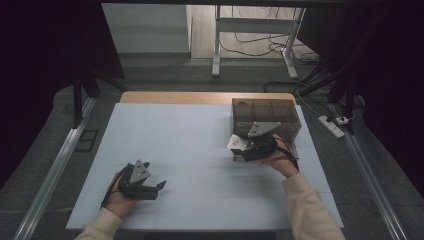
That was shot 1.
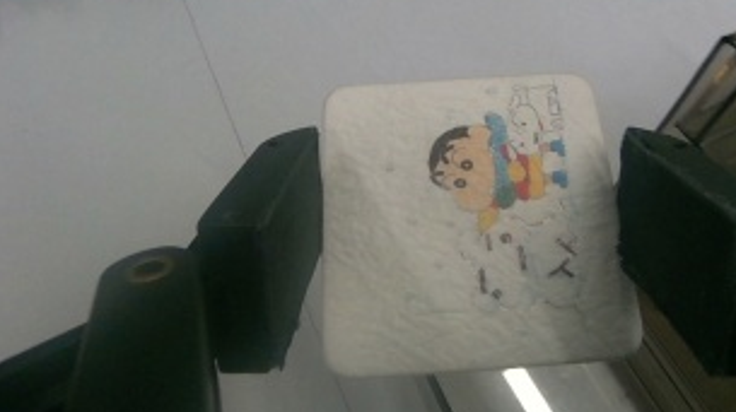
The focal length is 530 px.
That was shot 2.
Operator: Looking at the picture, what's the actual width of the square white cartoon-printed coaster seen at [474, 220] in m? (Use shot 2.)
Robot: 0.049
